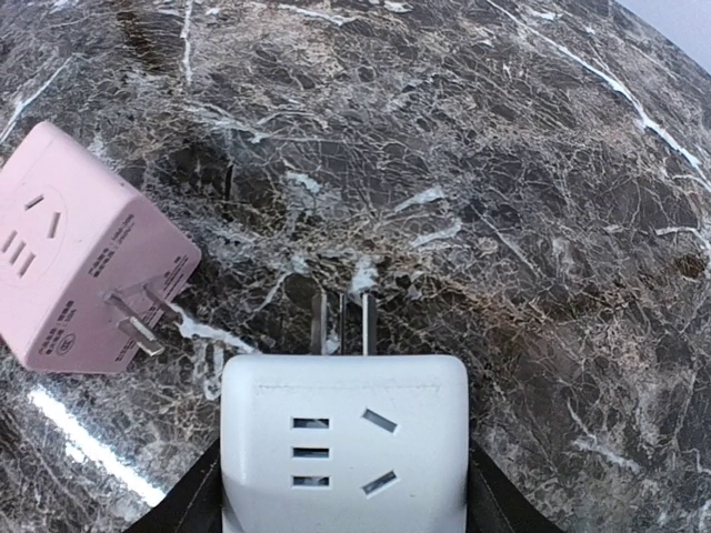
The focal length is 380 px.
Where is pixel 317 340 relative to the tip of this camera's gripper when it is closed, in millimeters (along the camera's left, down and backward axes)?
(10, -26, -40)

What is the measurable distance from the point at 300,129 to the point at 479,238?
0.295 feet

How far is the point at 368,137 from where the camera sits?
0.160 meters

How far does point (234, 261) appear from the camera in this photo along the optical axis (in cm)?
14.4

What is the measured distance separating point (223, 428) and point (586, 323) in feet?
0.480

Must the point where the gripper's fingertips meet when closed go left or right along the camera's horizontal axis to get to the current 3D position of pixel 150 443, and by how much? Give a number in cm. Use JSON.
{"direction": "left", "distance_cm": 7.6}

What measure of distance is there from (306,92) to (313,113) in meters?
0.014

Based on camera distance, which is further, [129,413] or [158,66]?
[158,66]

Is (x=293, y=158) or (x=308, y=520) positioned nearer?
(x=308, y=520)

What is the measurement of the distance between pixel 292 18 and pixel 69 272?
0.178 m

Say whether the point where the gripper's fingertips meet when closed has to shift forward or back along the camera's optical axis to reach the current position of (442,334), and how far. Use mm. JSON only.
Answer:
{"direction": "forward", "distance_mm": 45}

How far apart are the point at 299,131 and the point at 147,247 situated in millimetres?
87

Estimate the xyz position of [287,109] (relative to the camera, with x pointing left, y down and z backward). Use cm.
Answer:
(2.6, -7.2, -16.3)

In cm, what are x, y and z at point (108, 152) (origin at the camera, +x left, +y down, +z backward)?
(11.6, -5.6, -15.6)

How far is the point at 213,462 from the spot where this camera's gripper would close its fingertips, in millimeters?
35

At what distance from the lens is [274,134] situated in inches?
6.27

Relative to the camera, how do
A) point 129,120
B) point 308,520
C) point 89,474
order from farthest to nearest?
point 129,120
point 89,474
point 308,520

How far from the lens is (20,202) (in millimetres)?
85

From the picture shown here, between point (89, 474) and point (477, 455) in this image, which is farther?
point (89, 474)

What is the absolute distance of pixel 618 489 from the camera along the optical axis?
0.121m

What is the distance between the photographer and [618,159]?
0.165 metres

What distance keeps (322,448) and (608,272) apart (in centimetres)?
15.0

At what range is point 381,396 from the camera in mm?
79

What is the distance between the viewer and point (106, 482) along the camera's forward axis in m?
0.118

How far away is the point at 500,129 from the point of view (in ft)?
0.540

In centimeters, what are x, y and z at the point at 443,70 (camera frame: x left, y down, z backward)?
(-5.1, -10.1, -17.3)

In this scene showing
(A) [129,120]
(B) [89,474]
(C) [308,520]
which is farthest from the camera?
(A) [129,120]
